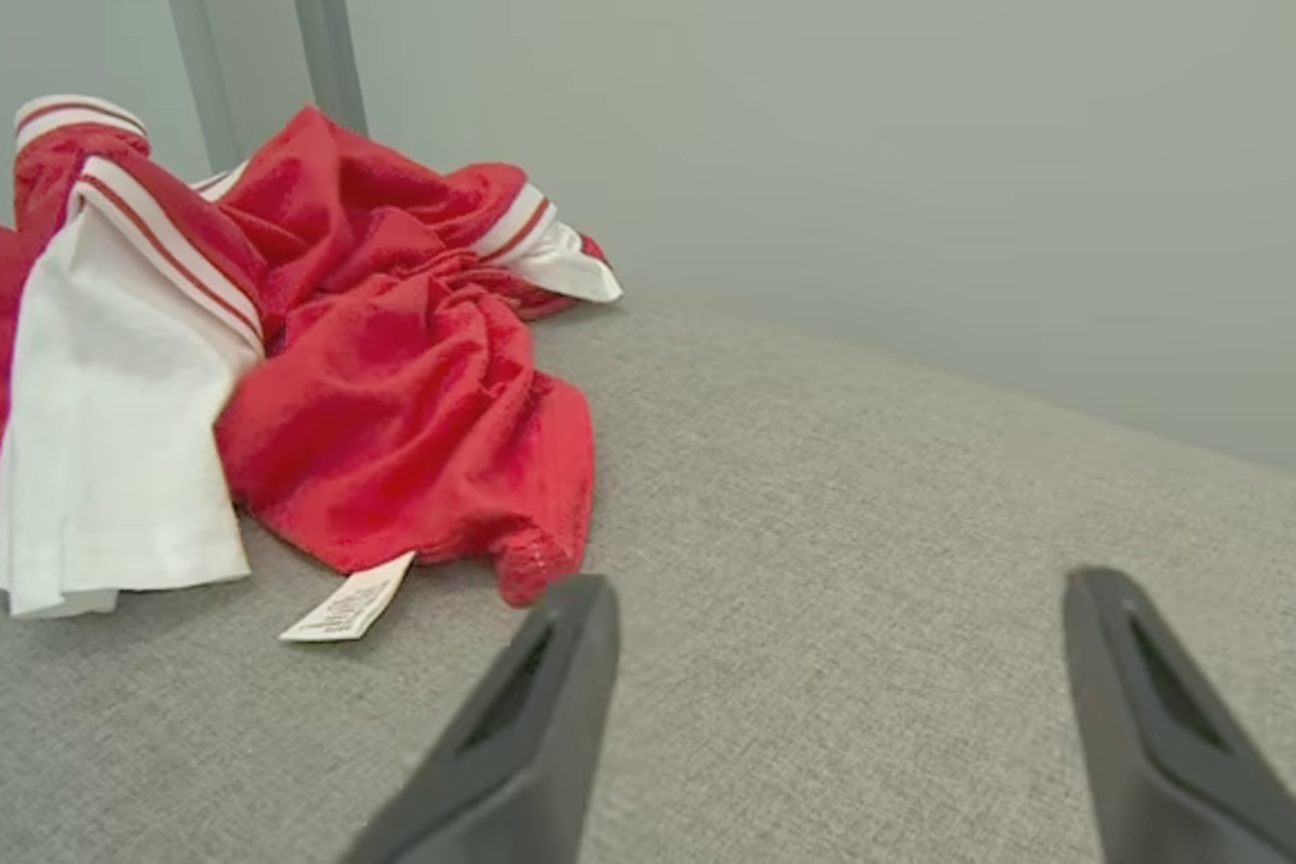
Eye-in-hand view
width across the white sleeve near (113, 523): 5 cm.
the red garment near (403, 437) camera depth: 33 cm.
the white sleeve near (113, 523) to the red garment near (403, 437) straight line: 8 cm.
